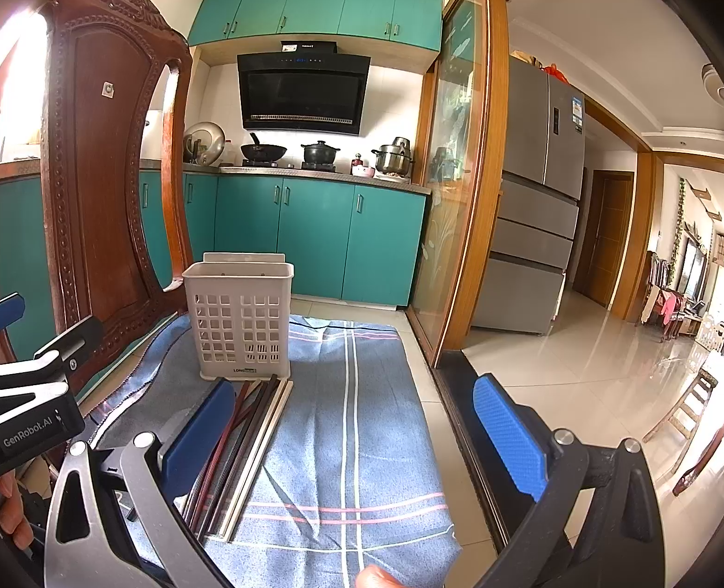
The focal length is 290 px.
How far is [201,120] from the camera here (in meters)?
1.724

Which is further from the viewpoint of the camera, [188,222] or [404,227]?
[404,227]

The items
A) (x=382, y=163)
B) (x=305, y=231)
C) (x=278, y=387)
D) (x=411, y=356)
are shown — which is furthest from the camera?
(x=382, y=163)

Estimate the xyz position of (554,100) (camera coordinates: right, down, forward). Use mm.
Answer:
(1271, -1268, 1221)

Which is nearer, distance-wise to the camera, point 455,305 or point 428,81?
point 455,305

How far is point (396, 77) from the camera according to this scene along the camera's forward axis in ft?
5.858

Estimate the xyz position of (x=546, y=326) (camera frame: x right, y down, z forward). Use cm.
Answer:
(134.2, 22.8, 175.9)

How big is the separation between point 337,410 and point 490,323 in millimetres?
1633

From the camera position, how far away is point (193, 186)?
1245mm

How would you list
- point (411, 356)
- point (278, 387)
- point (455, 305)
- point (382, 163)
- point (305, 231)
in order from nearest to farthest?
point (278, 387)
point (455, 305)
point (411, 356)
point (305, 231)
point (382, 163)

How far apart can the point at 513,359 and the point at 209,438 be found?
5.533 ft

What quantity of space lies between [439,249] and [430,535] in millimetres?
1352

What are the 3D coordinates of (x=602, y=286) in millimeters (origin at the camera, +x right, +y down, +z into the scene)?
(3556, -127, 3119)

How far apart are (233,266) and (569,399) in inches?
61.71

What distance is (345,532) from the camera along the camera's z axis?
7.38 inches

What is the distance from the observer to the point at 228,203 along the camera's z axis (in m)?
1.562

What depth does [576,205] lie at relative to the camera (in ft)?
4.833

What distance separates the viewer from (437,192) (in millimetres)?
1501

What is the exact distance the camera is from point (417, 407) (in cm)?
35.2

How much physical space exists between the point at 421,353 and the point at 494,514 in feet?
2.980

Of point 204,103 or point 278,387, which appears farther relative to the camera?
point 204,103

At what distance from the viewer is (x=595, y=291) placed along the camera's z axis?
3.245 m

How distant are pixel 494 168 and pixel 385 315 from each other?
42.22 inches
